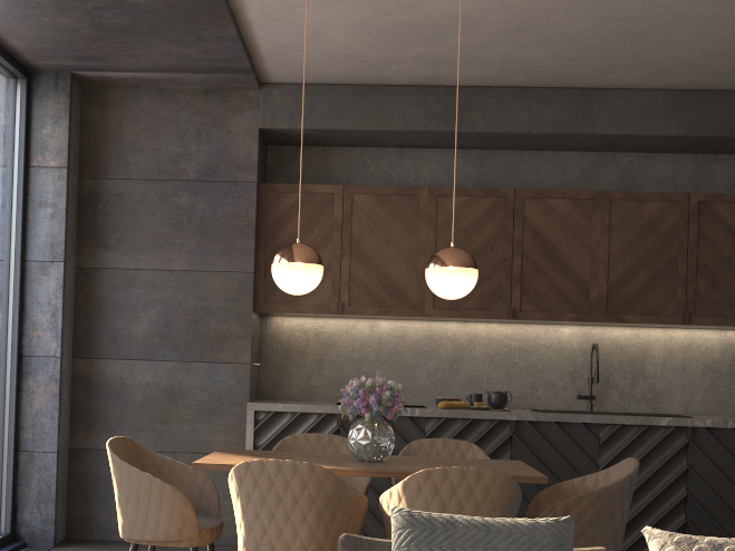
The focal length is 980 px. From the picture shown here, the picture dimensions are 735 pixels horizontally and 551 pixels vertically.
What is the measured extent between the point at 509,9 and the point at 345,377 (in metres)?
2.78

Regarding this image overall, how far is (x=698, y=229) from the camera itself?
662 centimetres

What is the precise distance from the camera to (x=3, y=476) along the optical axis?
5917 millimetres

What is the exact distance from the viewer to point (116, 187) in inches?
257

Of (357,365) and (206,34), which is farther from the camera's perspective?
(357,365)

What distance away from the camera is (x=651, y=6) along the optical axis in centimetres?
517

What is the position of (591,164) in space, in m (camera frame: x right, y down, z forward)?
(1.55, -0.76, 7.01)

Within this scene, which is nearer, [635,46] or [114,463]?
[114,463]

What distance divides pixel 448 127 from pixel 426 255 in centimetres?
84

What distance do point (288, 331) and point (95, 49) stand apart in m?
2.28

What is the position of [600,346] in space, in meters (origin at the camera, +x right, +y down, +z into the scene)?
(1.61, 0.49, 6.89)

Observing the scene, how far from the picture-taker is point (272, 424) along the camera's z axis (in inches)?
248

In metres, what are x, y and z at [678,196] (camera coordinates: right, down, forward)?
(2.03, -0.50, 6.63)

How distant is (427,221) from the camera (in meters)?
6.63

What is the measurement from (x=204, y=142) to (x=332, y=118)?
0.86m

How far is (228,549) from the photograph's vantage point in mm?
6192

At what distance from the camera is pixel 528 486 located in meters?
6.24

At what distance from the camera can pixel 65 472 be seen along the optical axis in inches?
248

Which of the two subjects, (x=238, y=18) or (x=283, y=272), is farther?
(x=238, y=18)

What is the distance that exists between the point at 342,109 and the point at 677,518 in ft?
11.1

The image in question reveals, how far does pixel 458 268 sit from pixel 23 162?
3.18 metres

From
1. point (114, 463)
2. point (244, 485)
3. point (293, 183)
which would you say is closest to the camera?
point (244, 485)

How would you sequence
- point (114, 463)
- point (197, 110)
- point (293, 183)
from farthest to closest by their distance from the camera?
point (293, 183), point (197, 110), point (114, 463)
